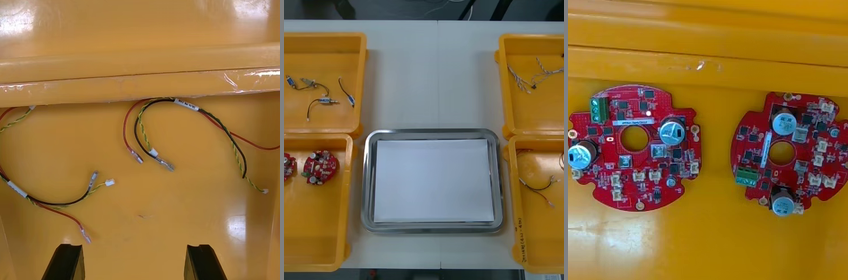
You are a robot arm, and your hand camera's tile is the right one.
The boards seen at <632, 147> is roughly 8.7 cm across.
